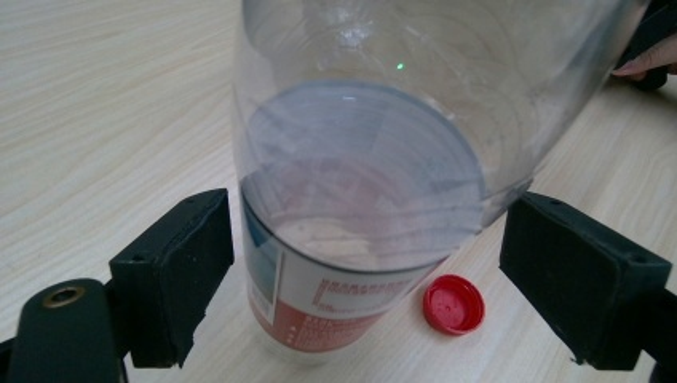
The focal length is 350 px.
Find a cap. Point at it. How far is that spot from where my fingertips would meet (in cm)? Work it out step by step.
Where the fingertips would meet: pixel (368, 214), depth ≈ 11.4 cm
Cap: pixel (454, 304), depth ≈ 20.2 cm
Forward = object depth - fingertip depth = 20.2 - 11.4 = 8.8 cm
Right of the fingertips ≈ 5.8 cm
Down from the fingertips ≈ 5.8 cm
Straight-line distance = √(forward² + right² + down²) = √(8.8² + 5.8² + 5.8²) = 12.0 cm
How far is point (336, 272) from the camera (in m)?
0.085
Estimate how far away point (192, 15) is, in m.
0.335
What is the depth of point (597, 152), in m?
0.301
